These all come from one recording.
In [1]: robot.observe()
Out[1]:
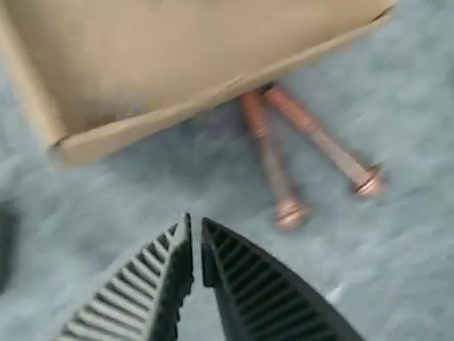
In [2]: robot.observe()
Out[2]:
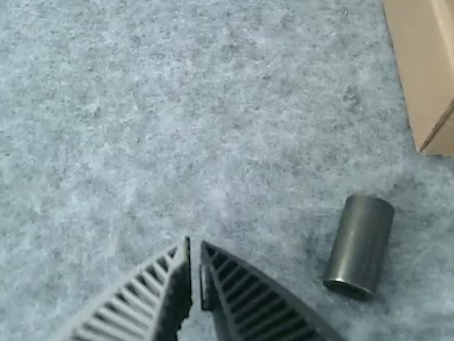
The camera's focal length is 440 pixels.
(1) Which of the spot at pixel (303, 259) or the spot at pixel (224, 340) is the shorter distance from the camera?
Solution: The spot at pixel (224, 340)
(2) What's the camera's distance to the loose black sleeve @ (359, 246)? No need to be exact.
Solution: Approx. 151 mm
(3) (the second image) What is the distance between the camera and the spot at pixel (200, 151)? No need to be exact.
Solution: Approx. 184 mm
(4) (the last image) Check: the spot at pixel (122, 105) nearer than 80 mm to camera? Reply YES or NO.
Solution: NO
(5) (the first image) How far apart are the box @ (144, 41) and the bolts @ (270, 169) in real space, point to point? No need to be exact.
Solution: Approx. 80 mm
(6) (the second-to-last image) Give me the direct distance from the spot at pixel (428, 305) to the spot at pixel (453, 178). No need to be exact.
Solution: Approx. 64 mm
